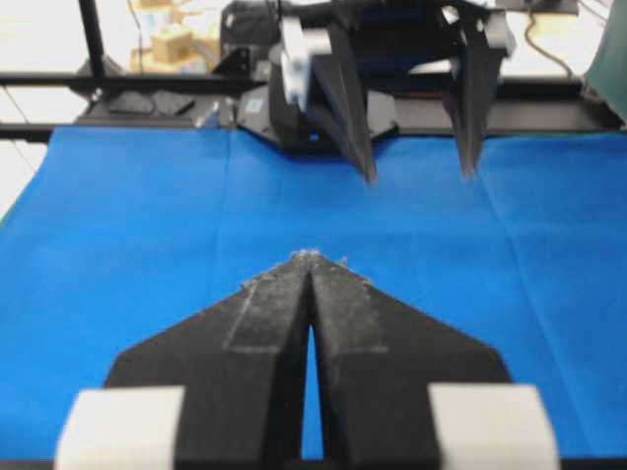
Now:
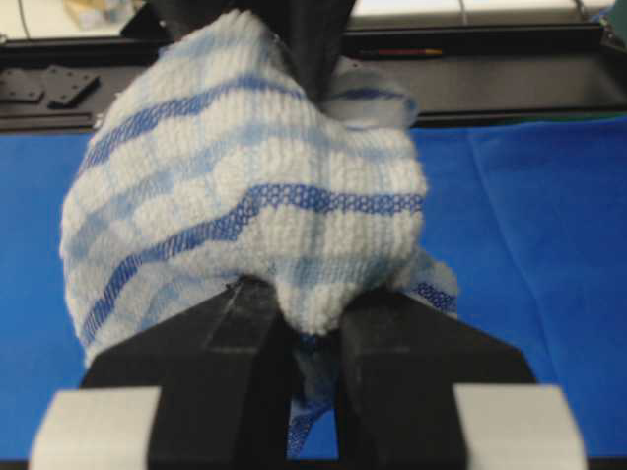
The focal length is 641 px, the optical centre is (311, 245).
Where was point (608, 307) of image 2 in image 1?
[565, 249]
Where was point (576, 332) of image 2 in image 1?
[539, 261]
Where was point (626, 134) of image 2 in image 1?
[594, 149]
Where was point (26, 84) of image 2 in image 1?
[141, 102]
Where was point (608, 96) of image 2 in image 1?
[585, 126]
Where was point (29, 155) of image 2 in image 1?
[147, 144]
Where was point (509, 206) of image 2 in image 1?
[498, 188]
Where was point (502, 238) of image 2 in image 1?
[491, 206]
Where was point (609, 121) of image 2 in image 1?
[582, 140]
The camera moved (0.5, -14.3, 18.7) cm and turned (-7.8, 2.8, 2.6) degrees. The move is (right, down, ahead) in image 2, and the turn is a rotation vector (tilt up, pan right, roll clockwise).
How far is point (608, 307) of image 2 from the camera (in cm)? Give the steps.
Match in image 1: (565, 249)
Lens distortion: small
Corrected for the turn = (565, 249) rotated by (7.8, -2.8, -2.6) degrees = (530, 151)
Parallax in y = 151 - 307 = -156 px
Pixels from centre = 151 - 245 = -94 px
Depth = (focal length × move down - pixels from centre × move ahead) / parallax = (641 × (-14.3) - (-94) × 18.7) / (-156) = (-9166.3 - (-1757.8)) / (-156) = -7408.5 / (-156) = 47.5 cm
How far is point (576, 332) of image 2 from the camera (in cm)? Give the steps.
Match in image 1: (539, 261)
Lens distortion: small
Corrected for the turn = (539, 261) rotated by (7.8, -2.8, -2.6) degrees = (504, 164)
Parallax in y = 164 - 332 = -168 px
Pixels from centre = 164 - 245 = -81 px
Depth = (focal length × move down - pixels from centre × move ahead) / parallax = (641 × (-14.3) - (-81) × 18.7) / (-168) = (-9166.3 - (-1514.7)) / (-168) = -7651.6 / (-168) = 45.5 cm
